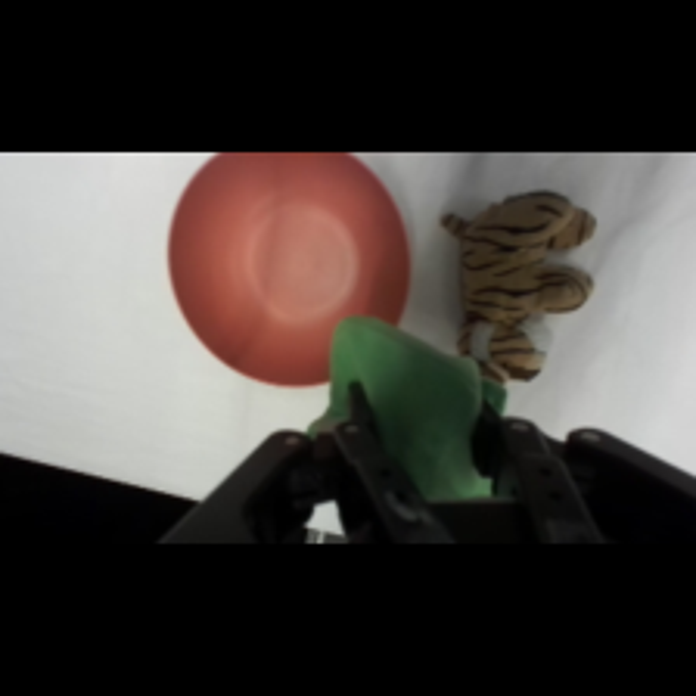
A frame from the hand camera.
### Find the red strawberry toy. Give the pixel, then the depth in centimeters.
Not found

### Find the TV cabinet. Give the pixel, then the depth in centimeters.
Not in frame

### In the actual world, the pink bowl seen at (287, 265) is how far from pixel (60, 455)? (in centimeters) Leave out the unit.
33.8

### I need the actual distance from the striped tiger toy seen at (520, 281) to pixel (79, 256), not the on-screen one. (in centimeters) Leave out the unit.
37.7

